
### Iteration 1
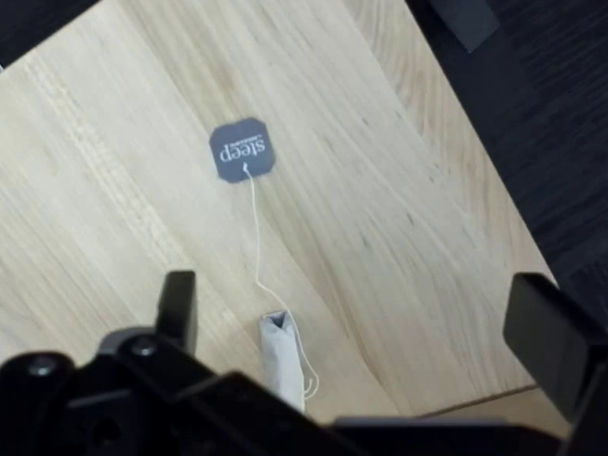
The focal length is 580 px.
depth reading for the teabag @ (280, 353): 28 centimetres.

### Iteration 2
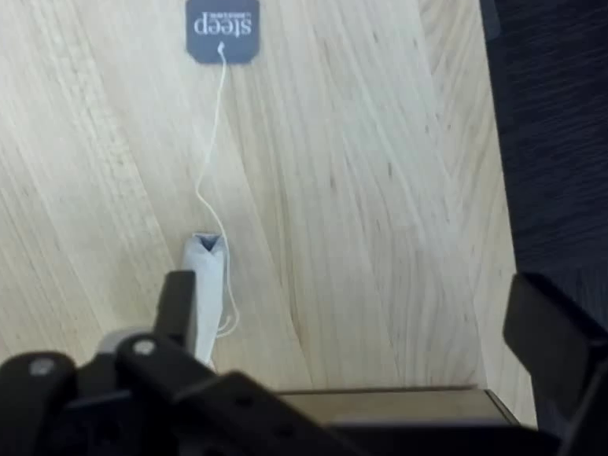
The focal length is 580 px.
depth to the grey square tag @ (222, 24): 22 centimetres.
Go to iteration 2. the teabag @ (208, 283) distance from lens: 24 centimetres.
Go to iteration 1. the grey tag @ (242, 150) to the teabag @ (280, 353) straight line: 10 centimetres.
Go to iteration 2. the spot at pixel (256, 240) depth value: 25 centimetres.
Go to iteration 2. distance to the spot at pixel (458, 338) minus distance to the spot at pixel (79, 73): 8 centimetres.
